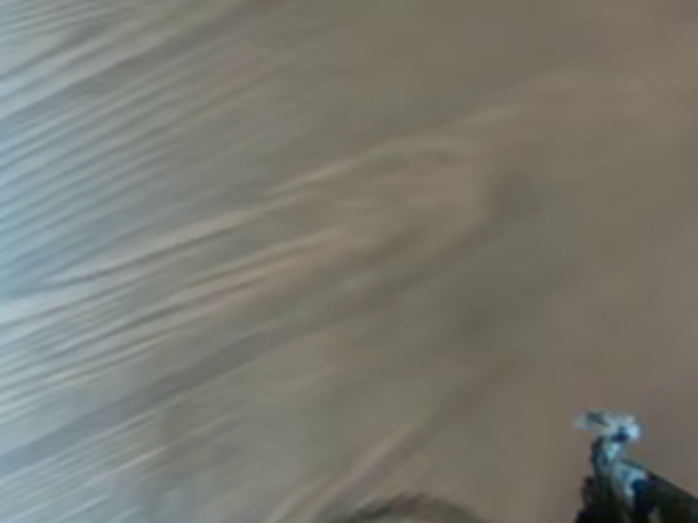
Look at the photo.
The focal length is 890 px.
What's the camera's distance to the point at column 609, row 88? 69.1cm.
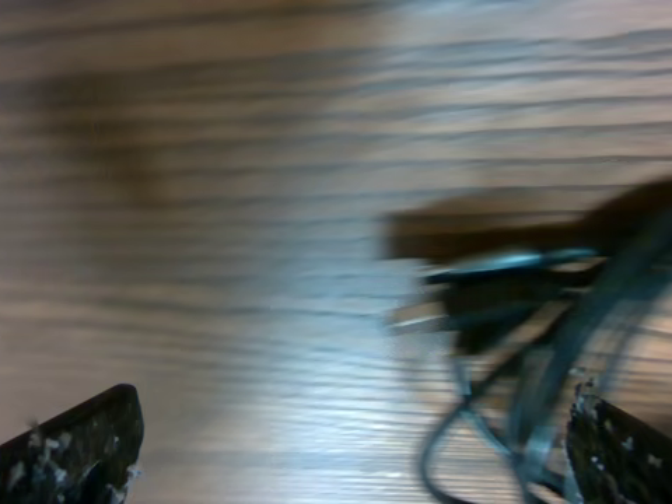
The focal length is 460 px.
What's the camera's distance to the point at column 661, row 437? 6.8cm.
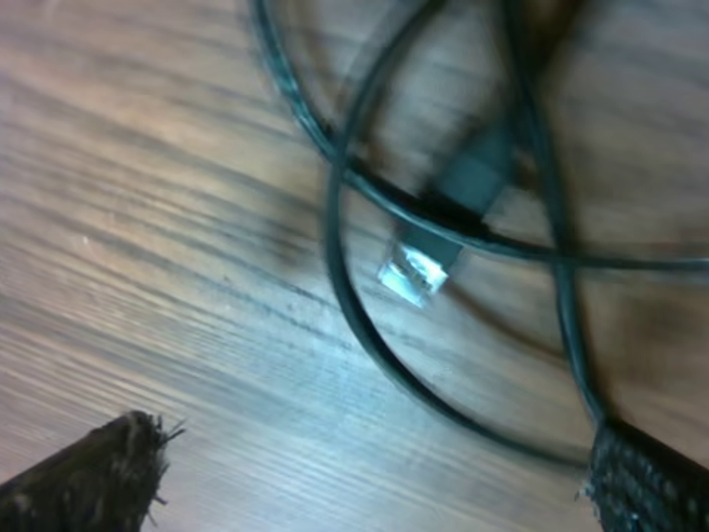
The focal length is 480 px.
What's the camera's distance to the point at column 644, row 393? 11.3cm.
